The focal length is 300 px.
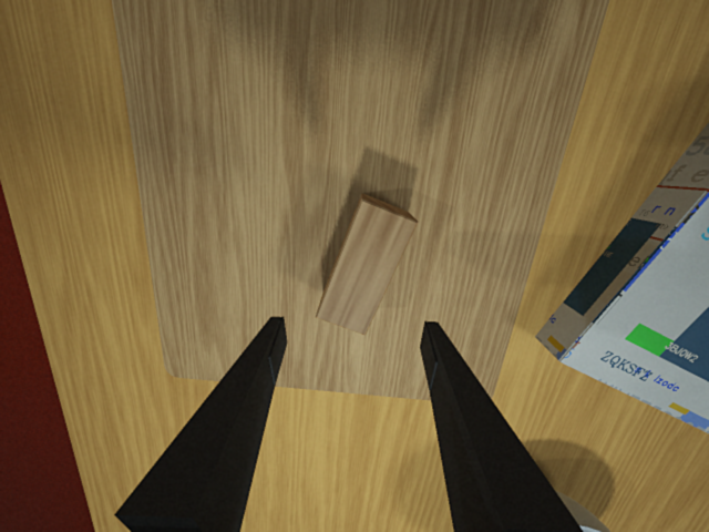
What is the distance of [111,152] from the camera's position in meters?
0.202

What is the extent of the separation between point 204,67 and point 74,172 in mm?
120

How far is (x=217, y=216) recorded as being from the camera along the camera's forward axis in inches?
8.43

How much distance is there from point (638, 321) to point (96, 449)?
1.562 feet

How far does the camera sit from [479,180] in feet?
0.659

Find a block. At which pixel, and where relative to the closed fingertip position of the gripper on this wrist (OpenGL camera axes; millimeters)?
[366,264], offset (7, 26, -67)

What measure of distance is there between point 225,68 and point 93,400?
30.7cm

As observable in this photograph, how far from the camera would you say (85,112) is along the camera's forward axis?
0.195 meters

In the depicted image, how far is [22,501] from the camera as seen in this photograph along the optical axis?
4.688ft

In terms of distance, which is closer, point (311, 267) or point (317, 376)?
point (311, 267)

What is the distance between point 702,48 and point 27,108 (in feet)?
1.384

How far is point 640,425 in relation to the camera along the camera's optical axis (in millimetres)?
264

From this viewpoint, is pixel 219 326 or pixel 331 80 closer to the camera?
pixel 331 80

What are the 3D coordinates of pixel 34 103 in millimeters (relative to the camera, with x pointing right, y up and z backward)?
(-209, 106, -194)

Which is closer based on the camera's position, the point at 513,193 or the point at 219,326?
the point at 513,193

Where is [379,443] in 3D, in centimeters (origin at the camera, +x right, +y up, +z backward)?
(2.4, -16.8, -27.9)

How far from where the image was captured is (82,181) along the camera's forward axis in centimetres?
20.9

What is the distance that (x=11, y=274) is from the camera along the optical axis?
3.423 ft
